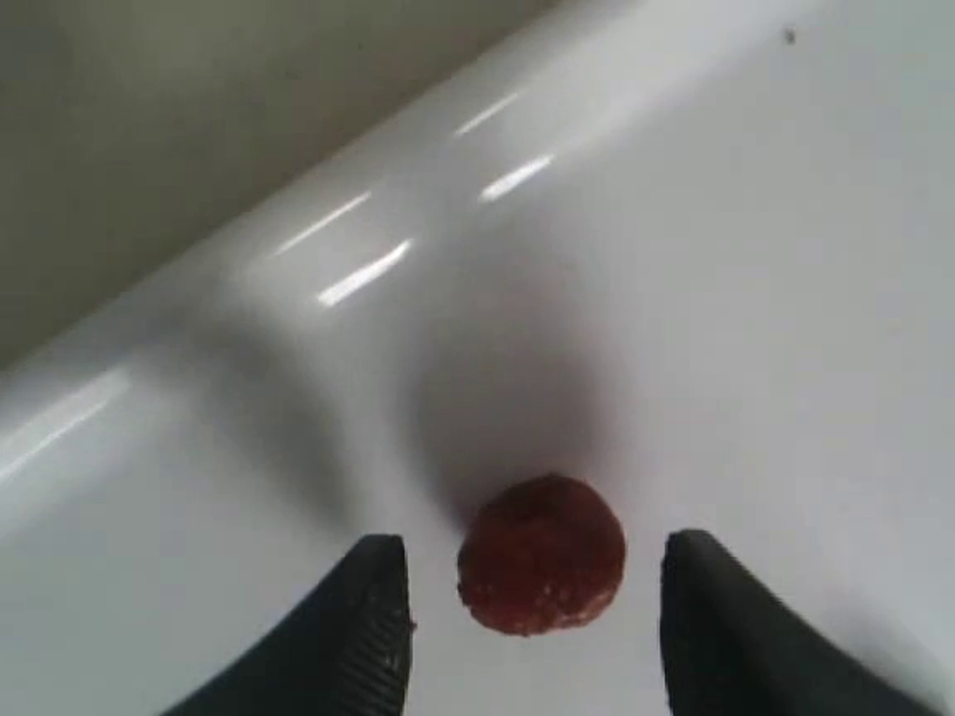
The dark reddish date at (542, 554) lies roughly 0.7 centimeters from the fingertips.
